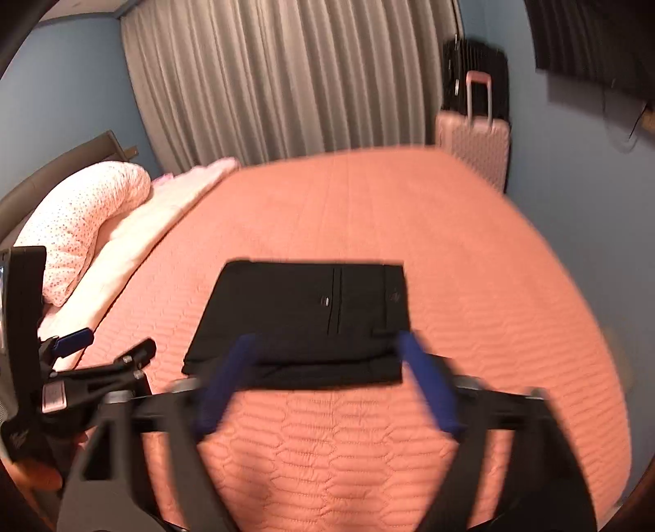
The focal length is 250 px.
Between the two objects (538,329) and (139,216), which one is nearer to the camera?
(538,329)

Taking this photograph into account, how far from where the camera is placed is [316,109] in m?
1.46

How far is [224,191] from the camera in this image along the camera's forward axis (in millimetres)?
1056

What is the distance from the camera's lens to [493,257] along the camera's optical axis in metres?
0.51

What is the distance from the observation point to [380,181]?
35.50 inches

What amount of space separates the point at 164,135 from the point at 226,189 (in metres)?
1.32

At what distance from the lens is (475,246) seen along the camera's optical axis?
546 mm

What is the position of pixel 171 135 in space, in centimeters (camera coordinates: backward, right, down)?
(-156.5, -129.1, -107.4)

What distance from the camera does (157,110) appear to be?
143.9cm

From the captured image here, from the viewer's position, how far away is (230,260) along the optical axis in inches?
23.38

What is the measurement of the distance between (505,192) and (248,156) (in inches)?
72.70

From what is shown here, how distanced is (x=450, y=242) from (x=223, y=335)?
545mm

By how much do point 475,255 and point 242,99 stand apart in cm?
176.6

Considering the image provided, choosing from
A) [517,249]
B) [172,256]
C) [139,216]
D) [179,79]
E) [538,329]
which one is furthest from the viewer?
[179,79]

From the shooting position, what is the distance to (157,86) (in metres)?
1.26

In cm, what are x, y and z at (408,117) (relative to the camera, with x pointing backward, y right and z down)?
(-147.4, 55.8, -104.1)

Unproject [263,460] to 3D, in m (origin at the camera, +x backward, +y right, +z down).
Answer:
(-0.261, -0.090, 0.264)

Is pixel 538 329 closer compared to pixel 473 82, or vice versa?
pixel 538 329

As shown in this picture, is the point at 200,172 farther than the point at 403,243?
Yes

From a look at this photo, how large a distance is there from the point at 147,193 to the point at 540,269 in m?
1.55

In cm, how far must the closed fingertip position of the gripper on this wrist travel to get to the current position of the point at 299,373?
26.6

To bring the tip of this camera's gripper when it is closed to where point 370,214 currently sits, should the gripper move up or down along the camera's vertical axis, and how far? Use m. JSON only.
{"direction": "up", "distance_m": 0.187}

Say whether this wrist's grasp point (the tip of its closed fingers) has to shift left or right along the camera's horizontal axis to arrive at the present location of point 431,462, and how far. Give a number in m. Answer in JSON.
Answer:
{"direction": "right", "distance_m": 0.132}

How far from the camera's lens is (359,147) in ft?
5.47

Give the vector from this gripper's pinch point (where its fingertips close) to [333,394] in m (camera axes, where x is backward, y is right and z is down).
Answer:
(-0.203, 0.005, 0.148)

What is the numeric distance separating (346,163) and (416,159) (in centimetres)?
33.2

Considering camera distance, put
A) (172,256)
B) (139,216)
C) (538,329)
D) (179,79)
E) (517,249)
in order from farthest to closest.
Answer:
1. (179,79)
2. (139,216)
3. (172,256)
4. (517,249)
5. (538,329)
